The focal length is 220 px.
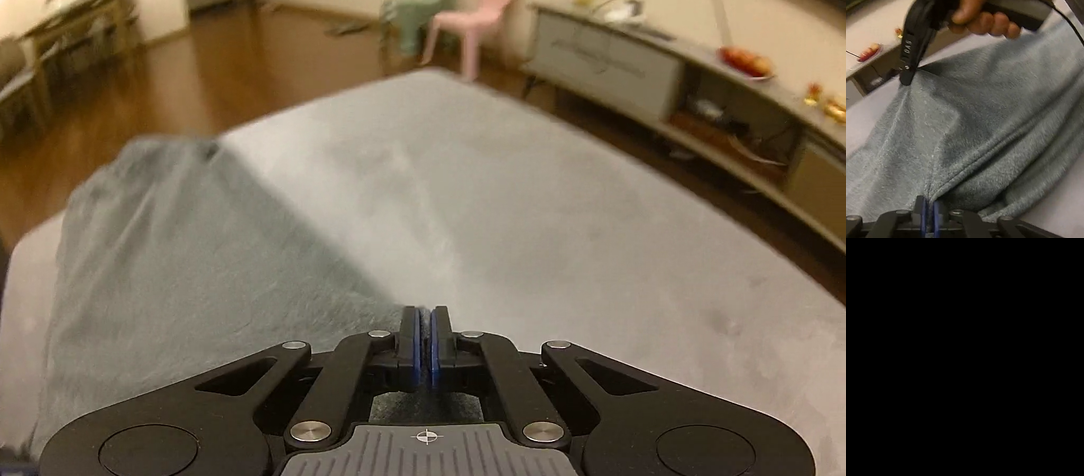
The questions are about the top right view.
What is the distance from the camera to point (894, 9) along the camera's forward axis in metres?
1.580

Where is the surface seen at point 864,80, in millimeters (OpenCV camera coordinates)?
(-744, -313, 1553)

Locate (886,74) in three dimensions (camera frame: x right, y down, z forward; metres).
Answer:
(-0.586, -0.358, 1.629)

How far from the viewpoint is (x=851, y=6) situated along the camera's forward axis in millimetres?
1370

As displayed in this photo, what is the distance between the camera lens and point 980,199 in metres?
0.156

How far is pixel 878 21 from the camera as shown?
156.5cm

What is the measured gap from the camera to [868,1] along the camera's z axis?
4.626 feet

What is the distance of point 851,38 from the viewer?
1525 millimetres

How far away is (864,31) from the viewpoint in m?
1.549

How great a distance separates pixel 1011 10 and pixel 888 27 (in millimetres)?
1660

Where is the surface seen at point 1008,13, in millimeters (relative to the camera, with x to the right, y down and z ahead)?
(49, -113, 219)

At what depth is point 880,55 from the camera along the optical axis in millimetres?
1432

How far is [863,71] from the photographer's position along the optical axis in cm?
152.7

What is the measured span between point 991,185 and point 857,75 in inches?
62.23
